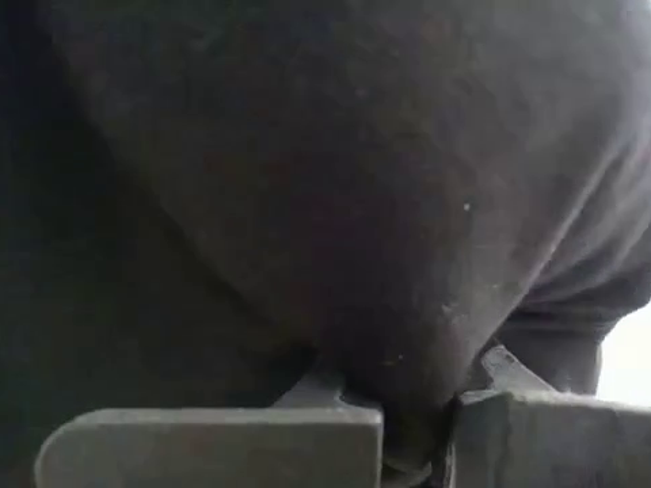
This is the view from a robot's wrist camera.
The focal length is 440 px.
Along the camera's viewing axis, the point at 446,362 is 7.0 cm out.
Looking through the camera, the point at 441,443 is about 6.9 cm away.
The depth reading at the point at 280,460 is 3.6 cm.
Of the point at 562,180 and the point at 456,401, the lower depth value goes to the point at 456,401.
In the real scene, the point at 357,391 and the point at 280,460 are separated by 3.1 cm, point to point.
